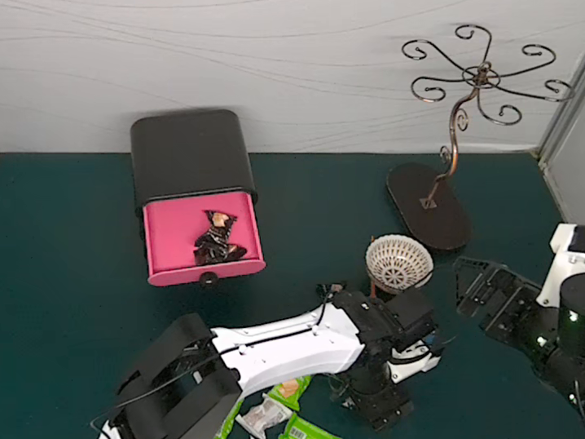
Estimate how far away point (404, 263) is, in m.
1.053
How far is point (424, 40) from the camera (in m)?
0.955
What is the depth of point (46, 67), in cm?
111.0
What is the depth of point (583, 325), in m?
0.491
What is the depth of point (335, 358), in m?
0.638
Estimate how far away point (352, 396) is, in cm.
79.5
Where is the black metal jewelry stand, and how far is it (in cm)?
(440, 224), 111.0 cm
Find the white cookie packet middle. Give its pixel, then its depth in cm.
(269, 414), 87.5 cm
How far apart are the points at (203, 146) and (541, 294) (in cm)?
61.4
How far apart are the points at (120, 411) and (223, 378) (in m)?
0.120
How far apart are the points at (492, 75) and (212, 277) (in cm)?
52.7
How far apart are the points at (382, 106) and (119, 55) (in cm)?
51.7
